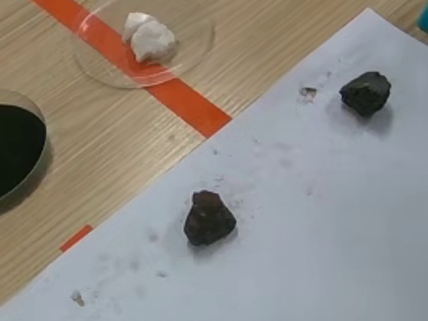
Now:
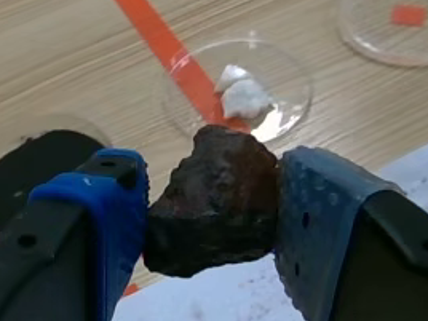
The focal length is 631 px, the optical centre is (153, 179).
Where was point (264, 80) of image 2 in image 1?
[166, 21]
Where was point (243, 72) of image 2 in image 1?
[145, 16]
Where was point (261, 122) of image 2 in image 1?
[172, 57]
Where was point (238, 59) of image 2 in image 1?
[138, 8]
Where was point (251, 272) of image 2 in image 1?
[195, 181]
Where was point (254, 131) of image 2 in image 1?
[169, 67]
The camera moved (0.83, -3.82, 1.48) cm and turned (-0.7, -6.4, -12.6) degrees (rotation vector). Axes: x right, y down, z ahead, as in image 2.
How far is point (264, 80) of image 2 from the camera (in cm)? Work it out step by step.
Match in image 1: (166, 21)
Lens distortion: small
Without the rotation = (166, 21) rotated by (0.7, 6.4, 12.6) degrees = (272, 25)
Disparity in y = 25 - 80 = -55 px
Pixels from centre = 25 - 179 = -154 px
Depth = (focal length · move down - pixels from centre · move ahead) / disparity = (631 · (-3.82) - (-154) · 1.48) / (-55) = (-2410.42 - (-227.92)) / (-55) = -2182.5 / (-55) = 39.7 cm
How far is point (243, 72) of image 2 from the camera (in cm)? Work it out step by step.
Match in image 1: (145, 16)
Lens distortion: small
Without the rotation = (145, 16) rotated by (0.7, 6.4, 12.6) degrees = (252, 16)
Disparity in y = 16 - 72 = -56 px
Pixels from centre = 16 - 179 = -163 px
Depth = (focal length · move down - pixels from centre · move ahead) / disparity = (631 · (-3.82) - (-163) · 1.48) / (-56) = (-2410.42 - (-241.24)) / (-56) = -2169.18 / (-56) = 38.7 cm
